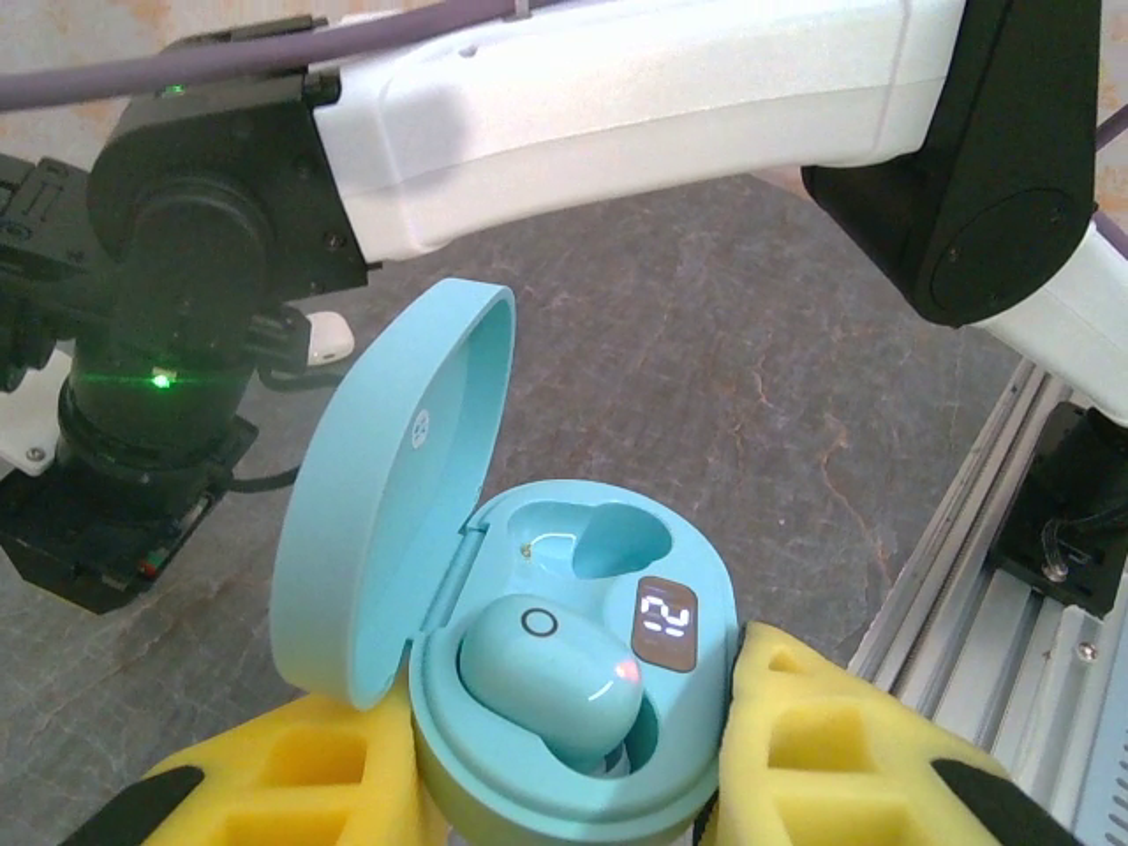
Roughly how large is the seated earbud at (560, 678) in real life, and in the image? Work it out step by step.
Real size ~ 2.0 cm
Opposite edges: (476, 619), (630, 728)
Size in the image = sqrt((630 - 476)**2 + (728 - 619)**2) = 189 px
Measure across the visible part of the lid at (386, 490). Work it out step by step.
Real size ~ 4.8 cm
Opposite edges: (311, 691), (465, 281)
Size in the image = sqrt((465 - 311)**2 + (691 - 281)**2) = 438 px
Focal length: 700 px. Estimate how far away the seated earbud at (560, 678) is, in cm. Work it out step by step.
Depth = focal length * real size / size in the image = 700 * 2.0 / 189 = 7.4 cm
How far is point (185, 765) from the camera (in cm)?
6.2
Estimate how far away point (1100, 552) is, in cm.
44.6
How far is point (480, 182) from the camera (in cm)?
19.8
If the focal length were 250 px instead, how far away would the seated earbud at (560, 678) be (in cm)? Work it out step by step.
Depth = focal length * real size / size in the image = 250 * 2.0 / 189 = 2.6 cm
